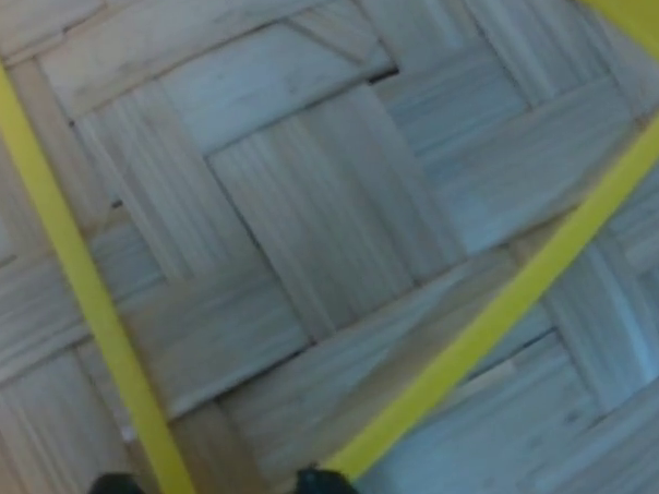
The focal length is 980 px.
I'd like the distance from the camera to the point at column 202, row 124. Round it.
0.13m
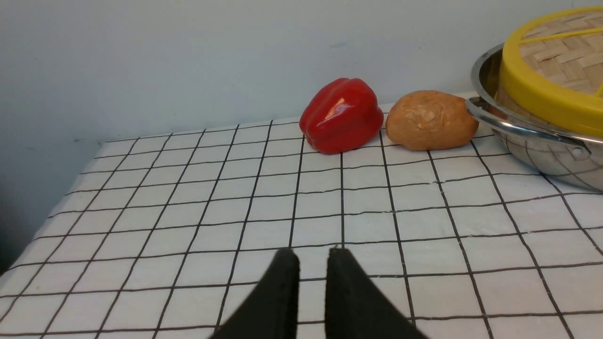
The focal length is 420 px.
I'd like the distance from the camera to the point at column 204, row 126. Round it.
0.58m
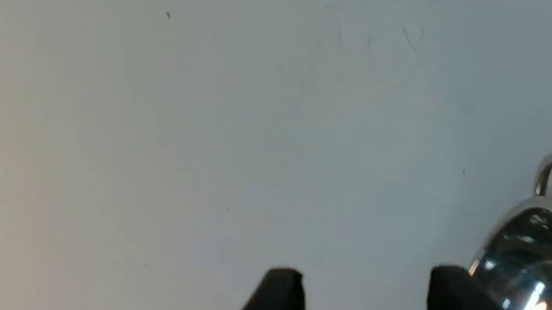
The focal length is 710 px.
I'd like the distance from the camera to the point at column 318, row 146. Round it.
0.62m
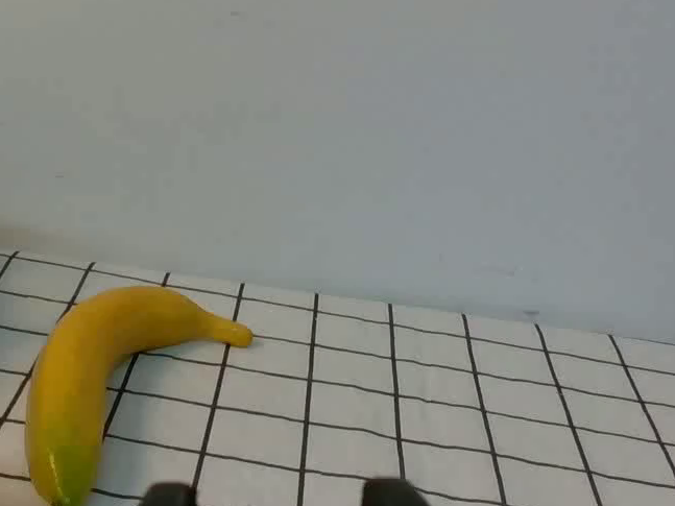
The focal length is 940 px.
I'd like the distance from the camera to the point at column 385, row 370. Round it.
0.52m
